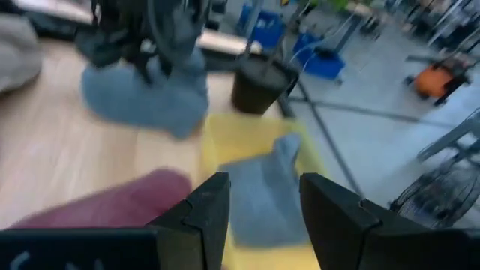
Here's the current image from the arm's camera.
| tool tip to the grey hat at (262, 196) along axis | 19 centimeters |
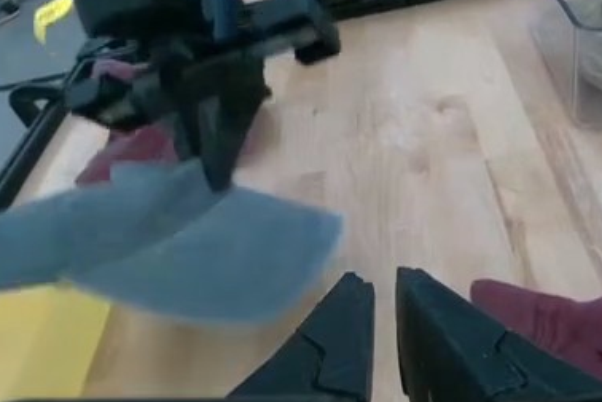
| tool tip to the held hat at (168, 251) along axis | 15 centimeters |
